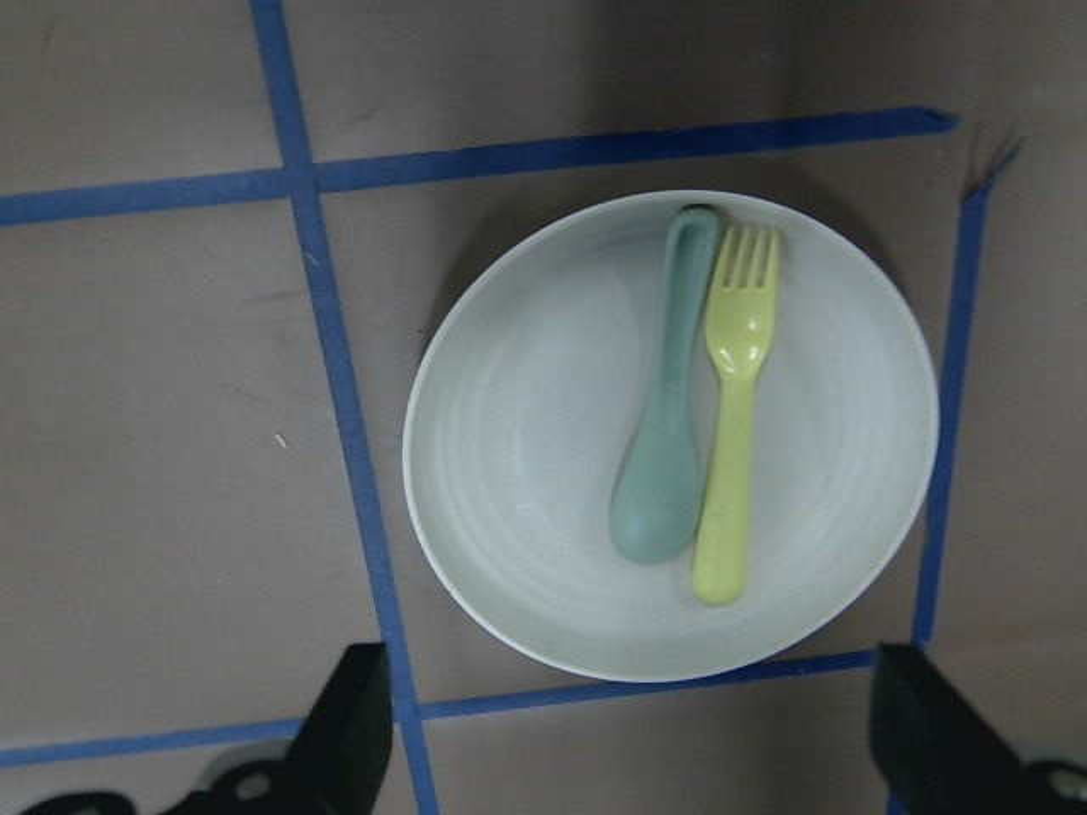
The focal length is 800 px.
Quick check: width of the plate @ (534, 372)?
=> 20.0 centimeters
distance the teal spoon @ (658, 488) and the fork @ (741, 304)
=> 8.1 centimeters
